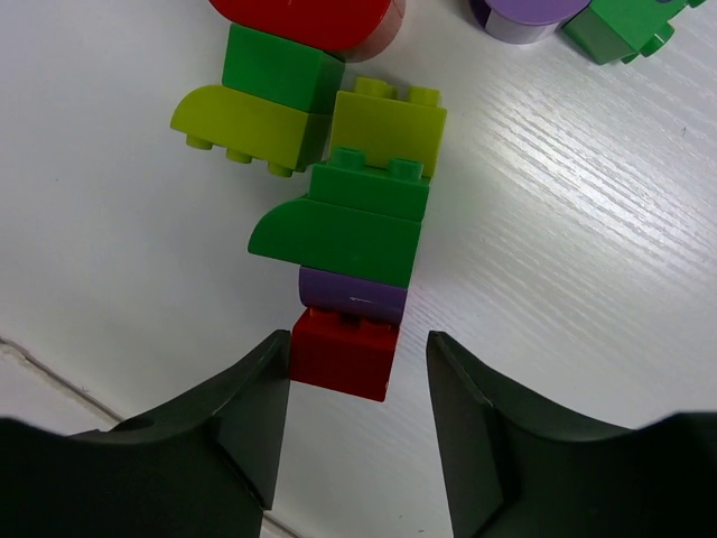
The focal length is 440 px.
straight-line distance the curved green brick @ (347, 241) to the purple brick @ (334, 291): 15 mm
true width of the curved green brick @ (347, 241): 18 mm
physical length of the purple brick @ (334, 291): 30 mm
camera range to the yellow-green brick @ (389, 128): 124 mm
